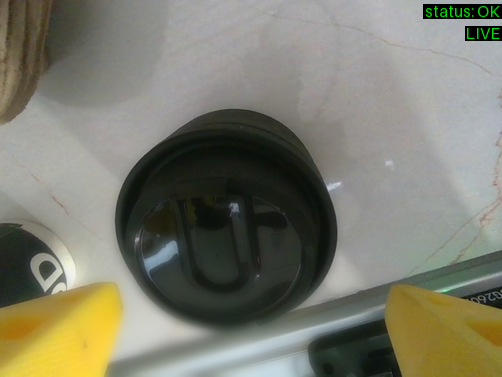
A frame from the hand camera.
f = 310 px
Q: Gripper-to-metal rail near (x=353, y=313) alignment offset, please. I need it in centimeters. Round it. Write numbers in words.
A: six centimetres to the right, eight centimetres down
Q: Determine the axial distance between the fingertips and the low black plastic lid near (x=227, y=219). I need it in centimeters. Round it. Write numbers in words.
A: two centimetres
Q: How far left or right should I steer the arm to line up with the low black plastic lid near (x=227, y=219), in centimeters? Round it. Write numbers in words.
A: one centimetre to the left
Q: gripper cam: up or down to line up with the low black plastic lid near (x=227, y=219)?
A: up
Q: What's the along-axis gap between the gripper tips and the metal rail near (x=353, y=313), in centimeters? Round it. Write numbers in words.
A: seven centimetres
